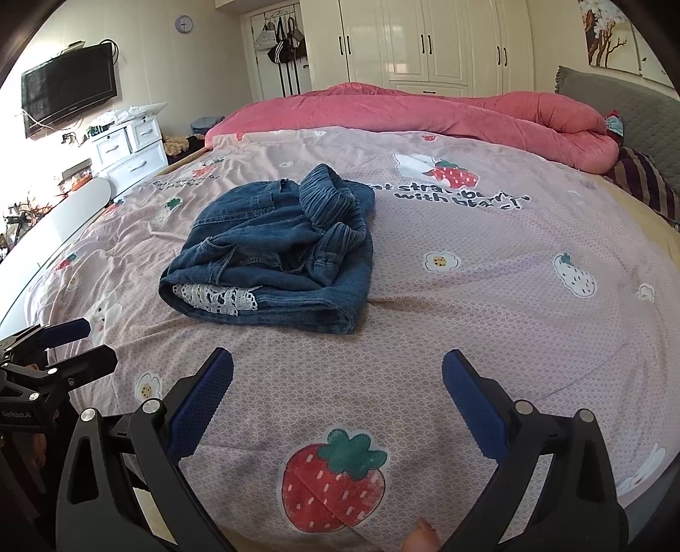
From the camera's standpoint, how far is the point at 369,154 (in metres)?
0.47

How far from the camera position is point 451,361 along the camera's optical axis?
10.1cm

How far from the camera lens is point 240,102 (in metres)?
2.54

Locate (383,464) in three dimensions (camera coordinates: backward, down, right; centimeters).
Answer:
(-10.9, 9.6, 2.4)

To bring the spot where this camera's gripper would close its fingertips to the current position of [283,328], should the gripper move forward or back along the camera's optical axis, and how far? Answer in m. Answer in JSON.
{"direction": "forward", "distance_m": 0.054}

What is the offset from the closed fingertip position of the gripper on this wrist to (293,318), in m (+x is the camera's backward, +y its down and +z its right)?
(-0.049, -0.010, -0.032)

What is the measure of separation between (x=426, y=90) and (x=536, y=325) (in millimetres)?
2733

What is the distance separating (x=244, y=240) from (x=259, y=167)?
40.0 cm

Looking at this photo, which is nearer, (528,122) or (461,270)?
(461,270)

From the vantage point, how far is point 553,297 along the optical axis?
16.2cm

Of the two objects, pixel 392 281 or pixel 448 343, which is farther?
pixel 392 281

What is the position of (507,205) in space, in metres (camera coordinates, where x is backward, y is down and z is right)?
(-0.289, -0.100, 0.229)

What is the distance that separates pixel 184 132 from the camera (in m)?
1.84

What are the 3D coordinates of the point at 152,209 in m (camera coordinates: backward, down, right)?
(-0.395, -0.134, -0.355)

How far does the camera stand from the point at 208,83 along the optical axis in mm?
1914

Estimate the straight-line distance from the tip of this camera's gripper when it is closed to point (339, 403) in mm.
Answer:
36

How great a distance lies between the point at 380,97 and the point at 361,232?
675 millimetres

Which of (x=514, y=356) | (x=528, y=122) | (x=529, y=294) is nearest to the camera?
(x=514, y=356)

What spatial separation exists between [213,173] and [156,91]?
1991 millimetres

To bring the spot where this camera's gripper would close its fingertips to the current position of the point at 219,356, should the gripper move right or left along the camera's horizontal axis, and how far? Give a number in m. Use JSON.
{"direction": "left", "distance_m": 0.051}

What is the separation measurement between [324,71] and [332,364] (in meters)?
2.88

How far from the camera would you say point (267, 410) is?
139mm

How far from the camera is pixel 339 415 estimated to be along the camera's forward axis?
13.3 cm

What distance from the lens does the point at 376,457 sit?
112 mm

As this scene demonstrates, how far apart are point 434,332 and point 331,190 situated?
0.434ft

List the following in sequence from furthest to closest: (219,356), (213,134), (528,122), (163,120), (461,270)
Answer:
1. (163,120)
2. (213,134)
3. (528,122)
4. (461,270)
5. (219,356)
